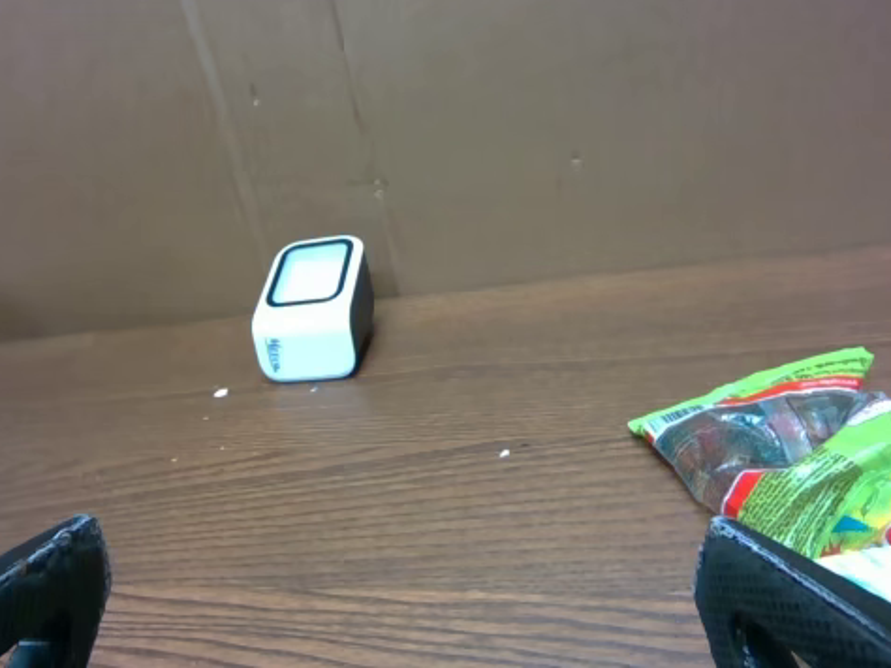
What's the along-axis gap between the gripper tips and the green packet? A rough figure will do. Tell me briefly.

Around 14 cm to go.

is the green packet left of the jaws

no

